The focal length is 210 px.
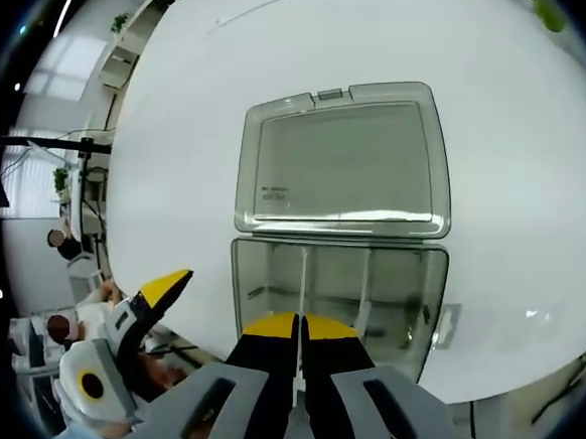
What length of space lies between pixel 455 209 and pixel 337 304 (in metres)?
0.133

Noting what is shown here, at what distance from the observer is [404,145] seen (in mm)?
134

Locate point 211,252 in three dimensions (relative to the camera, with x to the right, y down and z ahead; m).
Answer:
(-0.100, 0.040, 0.249)

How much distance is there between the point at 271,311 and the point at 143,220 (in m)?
0.310

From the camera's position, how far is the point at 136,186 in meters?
0.358

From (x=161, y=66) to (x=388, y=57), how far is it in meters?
0.520

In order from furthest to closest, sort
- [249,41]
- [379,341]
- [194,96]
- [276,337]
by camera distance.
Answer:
1. [194,96]
2. [249,41]
3. [379,341]
4. [276,337]

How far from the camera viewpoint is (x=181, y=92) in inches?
11.49

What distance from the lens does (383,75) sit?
15.6 centimetres

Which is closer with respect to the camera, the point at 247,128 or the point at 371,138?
the point at 371,138

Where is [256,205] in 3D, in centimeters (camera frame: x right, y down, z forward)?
(-3.2, -1.2, 18.1)

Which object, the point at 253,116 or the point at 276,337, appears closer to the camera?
the point at 276,337

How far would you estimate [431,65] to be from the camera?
0.133m

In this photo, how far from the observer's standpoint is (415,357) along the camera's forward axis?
0.480ft

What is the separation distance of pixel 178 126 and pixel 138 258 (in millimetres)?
280

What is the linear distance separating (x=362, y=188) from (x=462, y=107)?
130mm

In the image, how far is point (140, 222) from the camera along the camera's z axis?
346mm

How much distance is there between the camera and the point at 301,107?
16.5cm

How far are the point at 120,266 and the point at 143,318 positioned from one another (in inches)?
18.12

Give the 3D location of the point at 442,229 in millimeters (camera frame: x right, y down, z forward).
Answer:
(95, 6, 111)

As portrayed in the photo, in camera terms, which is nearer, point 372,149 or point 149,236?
point 372,149

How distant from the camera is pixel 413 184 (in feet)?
0.427

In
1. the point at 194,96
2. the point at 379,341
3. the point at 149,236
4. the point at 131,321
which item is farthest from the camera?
the point at 149,236
